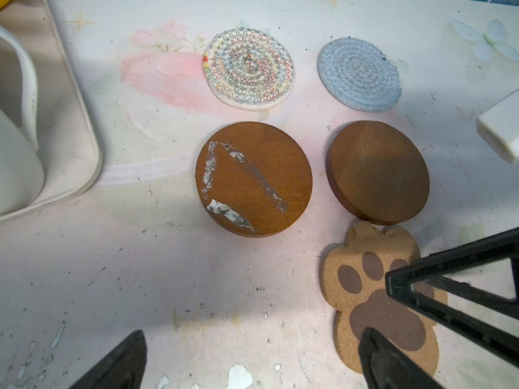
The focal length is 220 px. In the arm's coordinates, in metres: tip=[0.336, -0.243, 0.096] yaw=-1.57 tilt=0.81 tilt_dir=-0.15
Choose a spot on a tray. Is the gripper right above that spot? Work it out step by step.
Tray: pixel (68, 153)
Going straight down, the gripper lands at: (233, 316)
Gap right in the picture ≈ -0.145 m
Gap up in the picture ≈ 0.124 m
Picture right, in the arm's axes = (cos(yaw), sin(yaw)) = (cos(-1.57), sin(-1.57)) = (0.001, -1.000)
Picture up, in the arm's axes = (-sin(yaw), cos(yaw)) = (1.000, 0.001)
Move = gap right × picture right + gap up × picture up = -0.145 × (0.001, -1.000) + 0.124 × (1.000, 0.001) = (0.124, 0.145) m
Goal = tip + move = (0.336, -0.243) + (0.124, 0.145) = (0.460, -0.098) m
Length of the move = √(0.124² + 0.145²) = 0.191 m
Lined up (within 0.02 m)? 0.191 ≥ 0.02, so no
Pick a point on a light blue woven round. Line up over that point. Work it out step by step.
Light blue woven round: pixel (358, 75)
Going straight down, the gripper lands at: (233, 316)
Gap right in the picture ≈ 0.147 m
Gap up in the picture ≈ 0.252 m
Picture right, in the arm's axes = (cos(yaw), sin(yaw)) = (cos(-1.57), sin(-1.57)) = (0.001, -1.000)
Picture up, in the arm's axes = (-sin(yaw), cos(yaw)) = (1.000, 0.001)
Move = gap right × picture right + gap up × picture up = 0.147 × (0.001, -1.000) + 0.252 × (1.000, 0.001) = (0.252, -0.147) m
Goal = tip + move = (0.336, -0.243) + (0.252, -0.147) = (0.588, -0.390) m
Length of the move = √(0.252² + (-0.147)²) = 0.292 m
Lined up before moving (within 0.02 m)? 0.292 ≥ 0.02, so no
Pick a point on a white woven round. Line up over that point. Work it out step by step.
White woven round: pixel (248, 62)
Going straight down, the gripper lands at: (233, 316)
Gap right in the picture ≈ 0.010 m
Gap up in the picture ≈ 0.247 m
Picture right, in the arm's axes = (cos(yaw), sin(yaw)) = (cos(-1.57), sin(-1.57)) = (0.001, -1.000)
Picture up, in the arm's axes = (-sin(yaw), cos(yaw)) = (1.000, 0.001)
Move = gap right × picture right + gap up × picture up = 0.010 × (0.001, -1.000) + 0.247 × (1.000, 0.001) = (0.247, -0.010) m
Goal = tip + move = (0.336, -0.243) + (0.247, -0.010) = (0.583, -0.253) m
Length of the move = √(0.247² + (-0.010)²) = 0.247 m
Lined up before moving (within 0.02 m)? 0.247 ≥ 0.02, so no
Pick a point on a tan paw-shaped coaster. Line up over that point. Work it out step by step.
Tan paw-shaped coaster: pixel (373, 253)
Going straight down, the gripper lands at: (233, 316)
Gap right in the picture ≈ 0.127 m
Gap up in the picture ≈ 0.047 m
Picture right, in the arm's axes = (cos(yaw), sin(yaw)) = (cos(-1.57), sin(-1.57)) = (0.001, -1.000)
Picture up, in the arm's axes = (-sin(yaw), cos(yaw)) = (1.000, 0.001)
Move = gap right × picture right + gap up × picture up = 0.127 × (0.001, -1.000) + 0.047 × (1.000, 0.001) = (0.047, -0.127) m
Goal = tip + move = (0.336, -0.243) + (0.047, -0.127) = (0.383, -0.370) m
Length of the move = √(0.047² + (-0.127)²) = 0.135 m
Lined up before moving (within 0.02 m)? 0.135 ≥ 0.02, so no
